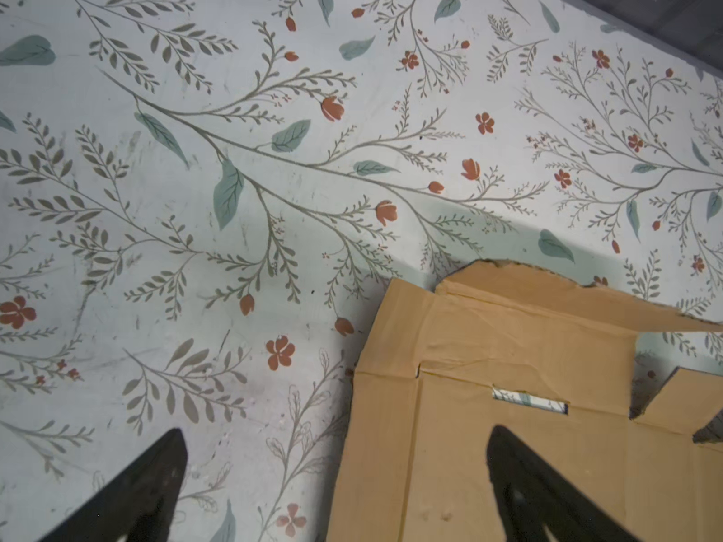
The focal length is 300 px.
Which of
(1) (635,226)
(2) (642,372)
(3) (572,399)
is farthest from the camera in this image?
(1) (635,226)

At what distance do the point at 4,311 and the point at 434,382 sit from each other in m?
0.228

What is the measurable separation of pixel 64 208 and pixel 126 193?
0.098 ft

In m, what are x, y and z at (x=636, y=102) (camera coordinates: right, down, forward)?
(0.240, -0.139, 0.290)

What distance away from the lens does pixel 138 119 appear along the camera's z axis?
0.164 metres

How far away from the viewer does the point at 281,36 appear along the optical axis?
0.200 metres

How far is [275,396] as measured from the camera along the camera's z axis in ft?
0.532

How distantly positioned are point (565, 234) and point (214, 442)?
0.267m

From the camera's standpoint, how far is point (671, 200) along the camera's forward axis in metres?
0.281

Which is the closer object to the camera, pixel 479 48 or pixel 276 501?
pixel 276 501

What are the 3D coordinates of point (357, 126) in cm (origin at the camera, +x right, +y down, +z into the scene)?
(-0.4, -9.1, 20.5)

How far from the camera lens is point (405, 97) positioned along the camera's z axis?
0.723ft

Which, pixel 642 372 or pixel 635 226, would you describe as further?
pixel 635 226

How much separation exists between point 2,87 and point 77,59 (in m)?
0.039

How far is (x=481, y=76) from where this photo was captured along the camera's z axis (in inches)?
9.63

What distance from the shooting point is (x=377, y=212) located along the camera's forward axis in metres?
0.199

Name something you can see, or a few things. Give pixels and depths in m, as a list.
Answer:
- paper box (512,399): 0.206 m

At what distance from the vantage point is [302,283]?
0.177 metres
